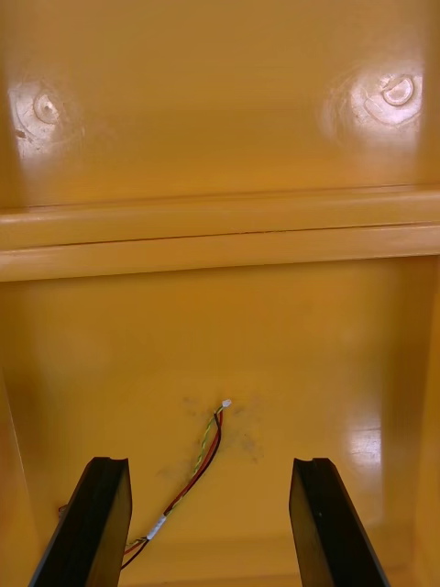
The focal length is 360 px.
At what distance from the camera does point (165, 484) appear in inches? Return JSON. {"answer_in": 10.7}
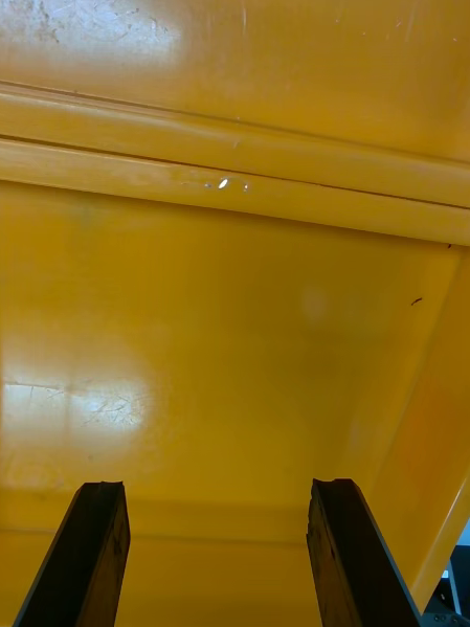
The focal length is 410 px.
At what distance from the camera does point (179, 36) appear in inches? Return JSON. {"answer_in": 7.5}
